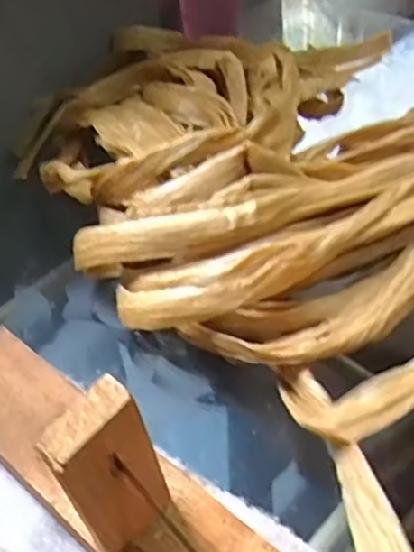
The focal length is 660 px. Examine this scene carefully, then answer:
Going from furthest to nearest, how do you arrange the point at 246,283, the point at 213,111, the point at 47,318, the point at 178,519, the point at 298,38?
the point at 298,38 → the point at 213,111 → the point at 47,318 → the point at 246,283 → the point at 178,519

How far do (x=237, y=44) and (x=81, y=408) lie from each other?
18.85 inches

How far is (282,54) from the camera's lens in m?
0.646

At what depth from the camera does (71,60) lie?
2.149 ft

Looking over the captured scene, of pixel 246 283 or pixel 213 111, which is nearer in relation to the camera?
pixel 246 283

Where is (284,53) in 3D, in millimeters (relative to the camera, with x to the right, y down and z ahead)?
(79, -225, 645)

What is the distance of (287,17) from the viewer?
87.5 centimetres

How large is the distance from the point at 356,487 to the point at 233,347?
105 millimetres

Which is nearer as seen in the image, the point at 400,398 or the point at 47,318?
the point at 400,398

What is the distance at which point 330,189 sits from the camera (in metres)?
0.468

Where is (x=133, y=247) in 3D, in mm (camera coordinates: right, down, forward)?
(-50, -20, 443)

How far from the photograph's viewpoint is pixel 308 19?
33.56 inches

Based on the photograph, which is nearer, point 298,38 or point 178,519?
point 178,519

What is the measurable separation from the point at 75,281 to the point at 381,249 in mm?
227

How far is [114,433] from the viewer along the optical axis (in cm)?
29.2

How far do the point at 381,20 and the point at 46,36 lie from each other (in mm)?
1340

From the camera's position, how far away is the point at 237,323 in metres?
0.432

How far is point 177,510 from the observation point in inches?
14.17

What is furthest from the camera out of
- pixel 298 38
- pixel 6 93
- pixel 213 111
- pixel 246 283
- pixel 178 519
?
pixel 298 38

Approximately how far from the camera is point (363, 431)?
37.3cm

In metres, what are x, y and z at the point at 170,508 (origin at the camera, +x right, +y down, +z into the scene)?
(-0.019, 0.120, 0.360)

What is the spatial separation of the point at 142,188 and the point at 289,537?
9.60 inches

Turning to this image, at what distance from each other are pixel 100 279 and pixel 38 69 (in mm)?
263
